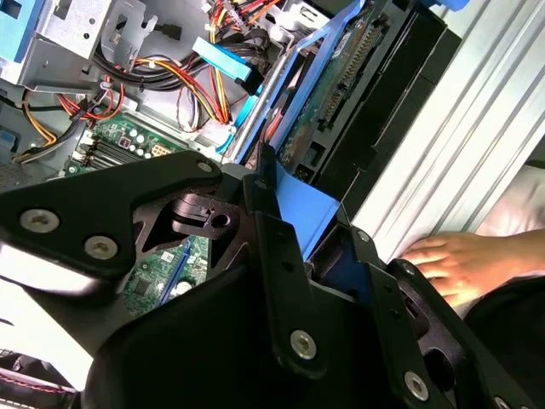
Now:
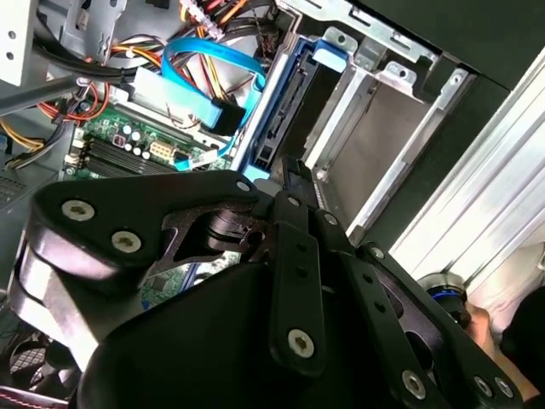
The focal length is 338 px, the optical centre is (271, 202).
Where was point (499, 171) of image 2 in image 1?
[436, 186]
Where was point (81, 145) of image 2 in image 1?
[91, 142]
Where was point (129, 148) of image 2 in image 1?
[133, 149]
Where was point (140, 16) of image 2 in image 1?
[156, 43]
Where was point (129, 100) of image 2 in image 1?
[136, 109]
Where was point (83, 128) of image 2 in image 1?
[92, 130]
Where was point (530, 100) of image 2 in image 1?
[452, 130]
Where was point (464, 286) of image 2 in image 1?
hidden
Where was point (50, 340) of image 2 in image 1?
hidden
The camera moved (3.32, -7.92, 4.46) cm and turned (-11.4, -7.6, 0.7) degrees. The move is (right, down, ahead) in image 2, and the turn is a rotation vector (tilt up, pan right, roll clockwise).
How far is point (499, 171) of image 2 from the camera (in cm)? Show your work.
Same point in image 1: (436, 186)
Lens distortion: small
With the camera's turn undone = (436, 186) rotated by (11.4, 7.6, -0.7) degrees = (502, 110)
Disparity in y = 110 - 171 = -61 px
Pixels from centre = 110 - 202 = -92 px
Depth = (focal length · move down - pixels from centre · move ahead) / disparity = (338 · (-7.92) - (-92) · 4.46) / (-61) = (-2676.96 - (-410.32)) / (-61) = -2266.64 / (-61) = 37.2 cm
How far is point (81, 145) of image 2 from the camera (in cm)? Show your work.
Same point in image 1: (91, 142)
Lens distortion: small
With the camera's turn undone = (91, 142) rotated by (11.4, 7.6, -0.7) degrees = (136, 77)
Disparity in y = 77 - 145 = -68 px
Pixels from centre = 77 - 202 = -125 px
Depth = (focal length · move down - pixels from centre · move ahead) / disparity = (338 · (-7.92) - (-125) · 4.46) / (-68) = (-2676.96 - (-557.5)) / (-68) = -2119.46 / (-68) = 31.2 cm
